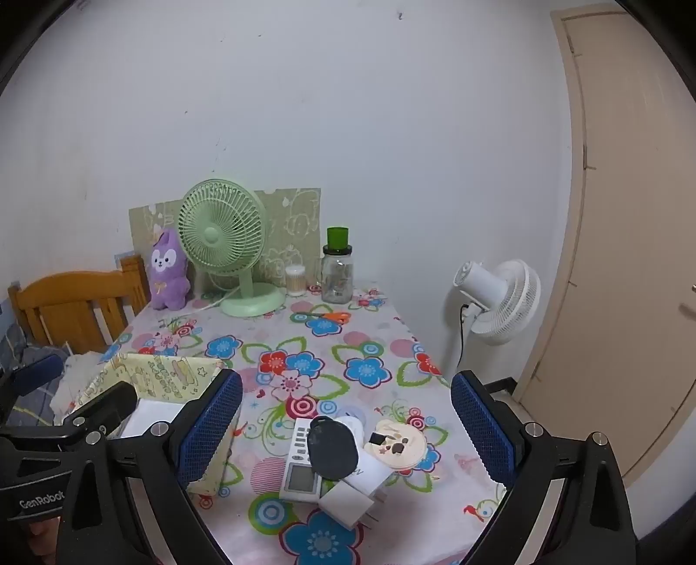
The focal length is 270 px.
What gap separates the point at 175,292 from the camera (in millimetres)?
612

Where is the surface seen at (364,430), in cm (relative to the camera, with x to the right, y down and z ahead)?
(2.6, 18.1, 33.4)

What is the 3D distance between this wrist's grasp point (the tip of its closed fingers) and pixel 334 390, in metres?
0.297

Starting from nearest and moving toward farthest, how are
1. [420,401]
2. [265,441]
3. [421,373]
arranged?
1. [265,441]
2. [420,401]
3. [421,373]

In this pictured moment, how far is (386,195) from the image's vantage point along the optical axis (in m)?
0.728

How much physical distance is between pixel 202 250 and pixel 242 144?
1.064 feet

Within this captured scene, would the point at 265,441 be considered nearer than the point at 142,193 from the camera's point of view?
Yes

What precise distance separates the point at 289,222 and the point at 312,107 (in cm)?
33.5

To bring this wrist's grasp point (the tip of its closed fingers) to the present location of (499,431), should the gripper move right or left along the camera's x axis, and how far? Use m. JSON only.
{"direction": "right", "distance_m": 0.048}

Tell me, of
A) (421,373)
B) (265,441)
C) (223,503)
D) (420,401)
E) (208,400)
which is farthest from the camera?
(421,373)

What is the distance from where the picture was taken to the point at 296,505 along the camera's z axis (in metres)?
0.228

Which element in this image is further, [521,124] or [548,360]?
[548,360]

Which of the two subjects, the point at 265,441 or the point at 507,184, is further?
the point at 507,184

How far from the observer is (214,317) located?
604 millimetres

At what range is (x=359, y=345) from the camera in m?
0.521

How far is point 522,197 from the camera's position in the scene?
2.622ft

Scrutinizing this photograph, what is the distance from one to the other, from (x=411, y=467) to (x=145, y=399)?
409mm

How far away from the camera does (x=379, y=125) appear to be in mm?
634

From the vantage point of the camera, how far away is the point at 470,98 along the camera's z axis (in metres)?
0.617

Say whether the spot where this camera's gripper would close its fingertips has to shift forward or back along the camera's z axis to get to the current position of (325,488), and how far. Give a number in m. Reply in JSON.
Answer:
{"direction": "forward", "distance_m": 0.117}

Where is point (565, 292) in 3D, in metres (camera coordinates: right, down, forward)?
(0.973, -0.025, 0.891)

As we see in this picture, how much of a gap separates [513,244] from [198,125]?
1.135 m

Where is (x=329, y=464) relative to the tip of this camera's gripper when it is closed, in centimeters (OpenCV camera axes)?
(-1.8, 14.3, 11.9)

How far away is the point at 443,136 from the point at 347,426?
80.1 cm

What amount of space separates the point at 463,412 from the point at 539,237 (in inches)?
44.71

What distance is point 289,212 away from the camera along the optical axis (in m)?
0.702

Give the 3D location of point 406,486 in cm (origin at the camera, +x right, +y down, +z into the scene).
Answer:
(7.2, 22.1, 25.1)
